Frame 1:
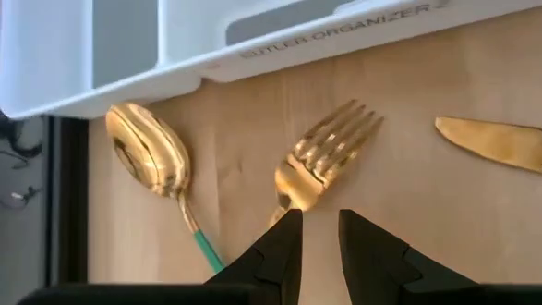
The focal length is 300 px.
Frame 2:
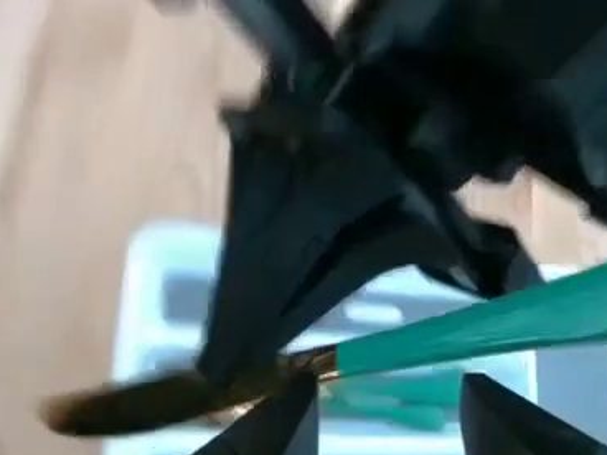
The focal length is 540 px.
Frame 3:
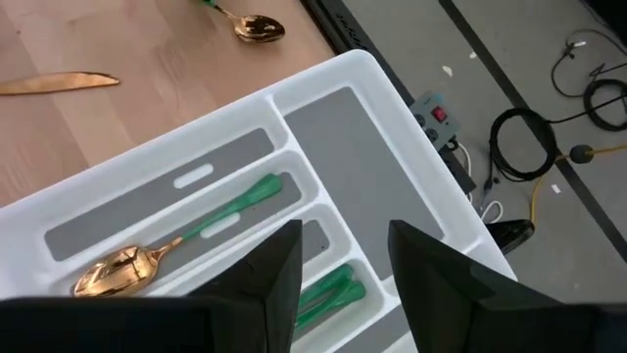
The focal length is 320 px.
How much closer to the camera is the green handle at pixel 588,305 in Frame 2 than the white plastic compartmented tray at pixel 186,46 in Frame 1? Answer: 1.9 inches
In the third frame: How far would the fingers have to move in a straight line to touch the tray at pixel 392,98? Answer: 10.4 inches
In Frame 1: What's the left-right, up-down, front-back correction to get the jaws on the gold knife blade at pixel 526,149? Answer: 3.5 inches to the right, 0.8 inches up, 1.0 inches forward
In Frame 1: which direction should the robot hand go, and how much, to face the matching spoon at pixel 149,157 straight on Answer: 3.8 inches to the left, 0.1 inches up
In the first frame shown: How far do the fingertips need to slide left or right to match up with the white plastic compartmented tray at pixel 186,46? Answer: 2.7 inches to the left
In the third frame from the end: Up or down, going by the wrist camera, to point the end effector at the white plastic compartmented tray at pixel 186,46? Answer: up
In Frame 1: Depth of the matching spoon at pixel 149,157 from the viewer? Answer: 6.9 inches
